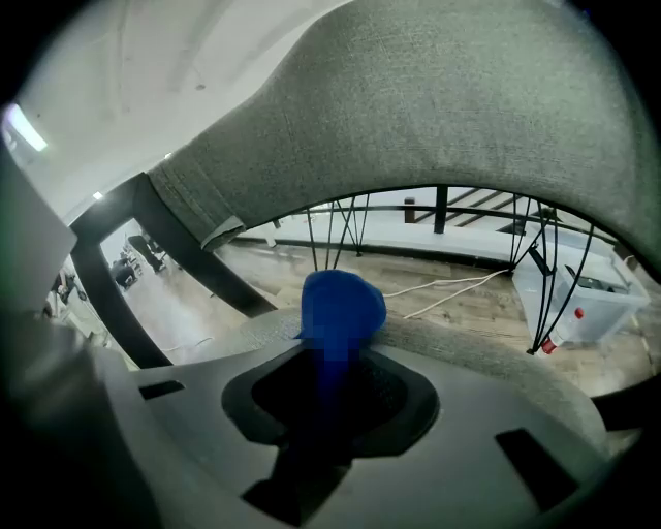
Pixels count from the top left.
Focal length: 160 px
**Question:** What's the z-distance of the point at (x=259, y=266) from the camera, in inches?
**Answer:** Close to 47.5 inches.

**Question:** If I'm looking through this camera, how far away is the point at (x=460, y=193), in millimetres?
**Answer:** 1611 millimetres.

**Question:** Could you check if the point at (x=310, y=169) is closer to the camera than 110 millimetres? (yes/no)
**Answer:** No

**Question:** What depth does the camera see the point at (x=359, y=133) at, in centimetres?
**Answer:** Roughly 12.1 centimetres from the viewpoint.

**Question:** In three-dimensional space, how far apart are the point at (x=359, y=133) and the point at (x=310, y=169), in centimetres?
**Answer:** Straight line: 5.9 centimetres.

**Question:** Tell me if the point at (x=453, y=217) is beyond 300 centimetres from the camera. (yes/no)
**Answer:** No

